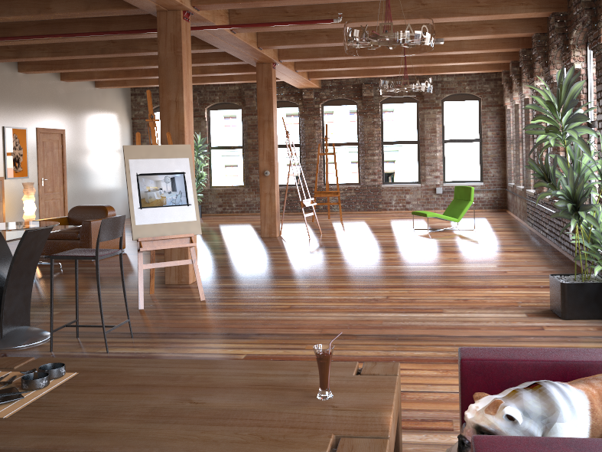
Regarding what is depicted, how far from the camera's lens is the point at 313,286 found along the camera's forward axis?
7.40 metres

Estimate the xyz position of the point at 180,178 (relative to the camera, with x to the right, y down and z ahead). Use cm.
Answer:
(-123, -49, 698)

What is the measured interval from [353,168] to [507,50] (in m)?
6.21

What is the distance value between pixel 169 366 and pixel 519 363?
1.40m

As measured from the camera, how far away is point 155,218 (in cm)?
679

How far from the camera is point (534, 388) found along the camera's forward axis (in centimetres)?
224

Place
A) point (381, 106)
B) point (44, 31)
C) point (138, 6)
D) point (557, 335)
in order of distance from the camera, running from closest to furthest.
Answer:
point (557, 335) → point (138, 6) → point (44, 31) → point (381, 106)

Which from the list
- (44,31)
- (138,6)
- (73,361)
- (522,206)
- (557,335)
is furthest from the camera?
(522,206)

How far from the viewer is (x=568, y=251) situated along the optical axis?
8.79 metres

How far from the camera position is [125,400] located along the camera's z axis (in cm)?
250

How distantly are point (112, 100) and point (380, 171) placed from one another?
22.0 ft

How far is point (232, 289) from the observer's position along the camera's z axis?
24.3 feet

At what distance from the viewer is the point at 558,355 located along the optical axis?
2.65 meters

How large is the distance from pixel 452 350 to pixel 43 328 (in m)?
3.47

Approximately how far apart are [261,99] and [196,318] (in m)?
6.49

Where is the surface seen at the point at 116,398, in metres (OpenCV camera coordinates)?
(-0.66, 0.61, 2.52)

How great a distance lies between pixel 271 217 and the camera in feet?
39.6

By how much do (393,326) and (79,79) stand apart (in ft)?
35.1

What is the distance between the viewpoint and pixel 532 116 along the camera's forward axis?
1233 cm

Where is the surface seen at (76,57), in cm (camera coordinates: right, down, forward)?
(-367, -275, 1109)

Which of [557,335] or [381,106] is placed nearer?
[557,335]

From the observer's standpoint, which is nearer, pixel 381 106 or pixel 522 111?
pixel 522 111

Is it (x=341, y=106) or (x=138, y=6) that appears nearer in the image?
(x=138, y=6)
